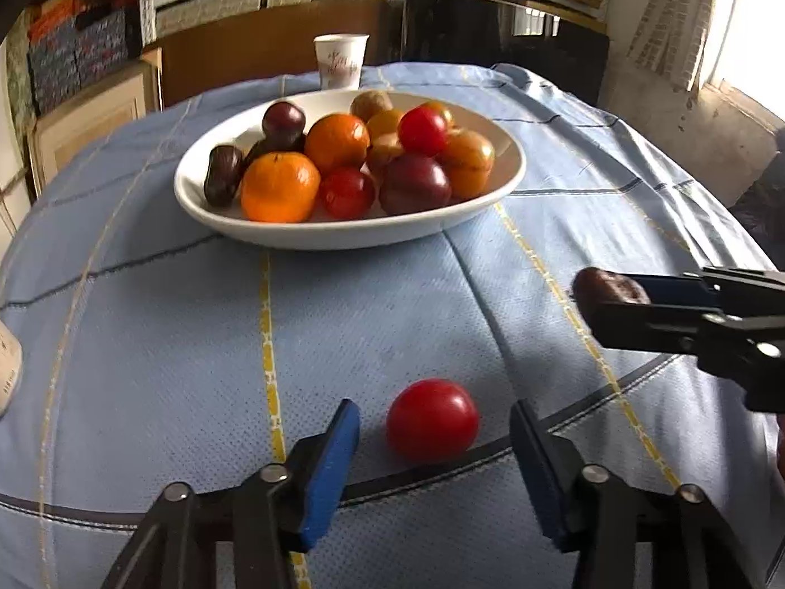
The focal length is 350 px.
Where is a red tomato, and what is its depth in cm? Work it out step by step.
Position in the image: (432, 419)
Opposite edges: (387, 441), (473, 401)
Span in the image = √((473 − 387)² + (441 − 401)²) = 95 px
Physical span ≈ 3.3 cm
Distance from the camera = focal length × physical span ÷ span in the image = 350 × 3.3 ÷ 95 = 12.2 cm
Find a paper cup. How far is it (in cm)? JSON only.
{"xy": [341, 60], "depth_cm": 34.2}
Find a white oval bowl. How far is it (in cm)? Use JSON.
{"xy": [478, 204], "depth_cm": 16.9}
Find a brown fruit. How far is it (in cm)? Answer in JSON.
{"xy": [601, 287], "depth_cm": 13.2}
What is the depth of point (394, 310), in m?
0.169
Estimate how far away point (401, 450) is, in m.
0.114
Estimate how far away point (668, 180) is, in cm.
33.4
